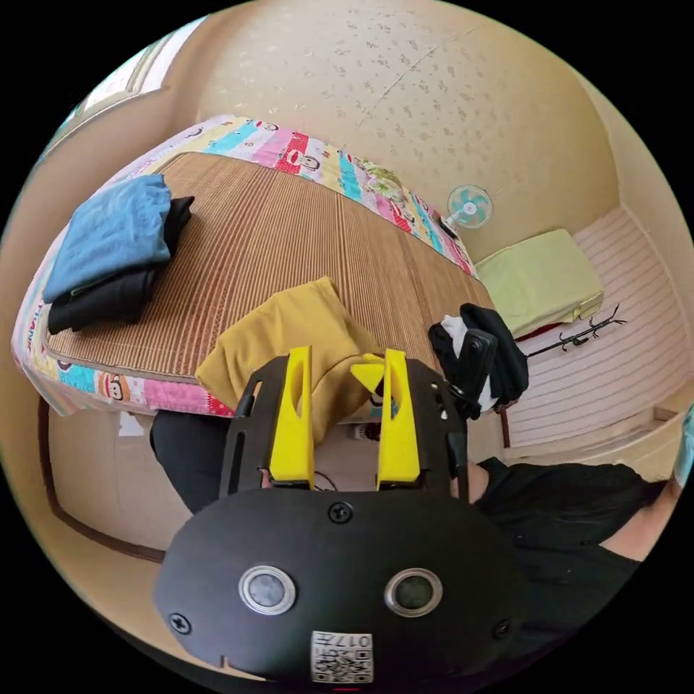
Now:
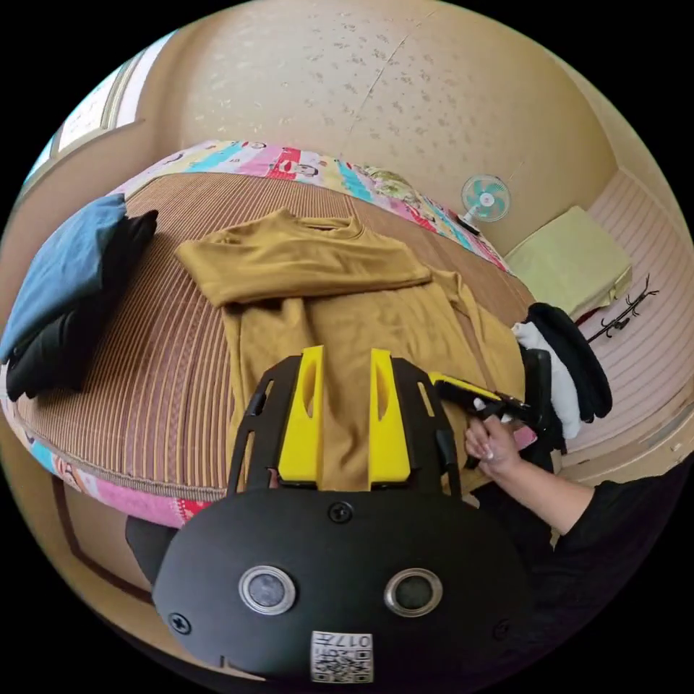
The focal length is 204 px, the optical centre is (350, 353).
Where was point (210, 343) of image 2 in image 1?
[238, 299]
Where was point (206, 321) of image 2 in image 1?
[235, 286]
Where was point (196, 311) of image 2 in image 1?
[227, 279]
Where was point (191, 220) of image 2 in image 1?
[216, 206]
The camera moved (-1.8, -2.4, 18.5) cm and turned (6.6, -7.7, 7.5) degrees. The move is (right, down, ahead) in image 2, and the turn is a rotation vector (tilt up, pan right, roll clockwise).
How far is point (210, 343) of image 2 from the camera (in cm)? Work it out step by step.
In image 1: (238, 299)
Lens distortion: too large to triangulate
Depth ≈ 19.7 cm
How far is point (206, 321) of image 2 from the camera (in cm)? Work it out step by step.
In image 1: (235, 286)
Lens distortion: too large to triangulate
Depth ≈ 20.7 cm
